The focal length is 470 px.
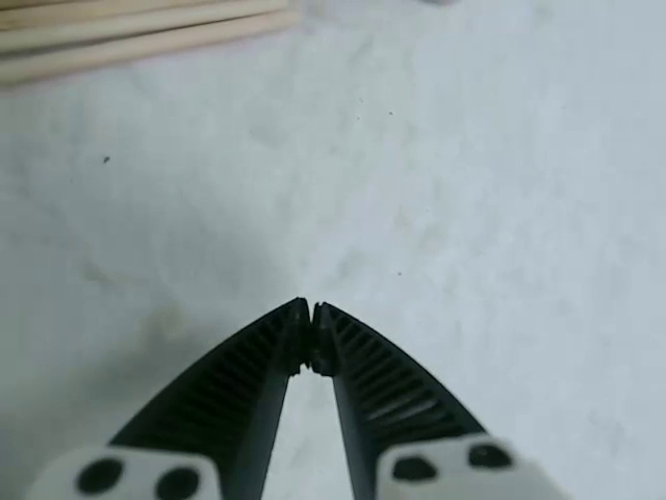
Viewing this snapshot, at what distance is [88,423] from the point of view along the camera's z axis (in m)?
0.129

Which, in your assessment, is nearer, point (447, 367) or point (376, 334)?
point (376, 334)

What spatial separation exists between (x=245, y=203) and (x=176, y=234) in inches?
0.92

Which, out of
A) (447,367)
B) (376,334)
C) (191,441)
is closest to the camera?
(191,441)

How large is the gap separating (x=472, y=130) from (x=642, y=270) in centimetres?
10.5

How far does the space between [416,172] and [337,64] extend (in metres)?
0.049

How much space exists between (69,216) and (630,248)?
0.223m

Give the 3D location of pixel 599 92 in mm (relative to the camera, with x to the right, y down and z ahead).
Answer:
(121, -74, 221)

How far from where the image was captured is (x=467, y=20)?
0.196 metres

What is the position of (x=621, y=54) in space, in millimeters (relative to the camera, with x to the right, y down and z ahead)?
(137, -96, 230)

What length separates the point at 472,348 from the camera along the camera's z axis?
6.94 inches

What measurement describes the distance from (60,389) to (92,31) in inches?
3.99

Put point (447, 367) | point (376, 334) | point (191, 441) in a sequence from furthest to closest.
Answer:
point (447, 367), point (376, 334), point (191, 441)

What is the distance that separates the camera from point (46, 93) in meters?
0.136

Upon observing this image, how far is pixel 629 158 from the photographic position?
222 millimetres

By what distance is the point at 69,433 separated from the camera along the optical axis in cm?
12.7

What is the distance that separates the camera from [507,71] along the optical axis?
201mm

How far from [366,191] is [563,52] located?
0.124 m

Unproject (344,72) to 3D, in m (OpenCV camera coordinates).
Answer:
(0.001, -0.065, 0.171)

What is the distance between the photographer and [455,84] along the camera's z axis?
19.0cm

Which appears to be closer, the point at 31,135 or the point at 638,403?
the point at 31,135

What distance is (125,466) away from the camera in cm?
7.3

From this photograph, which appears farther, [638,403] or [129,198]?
[638,403]
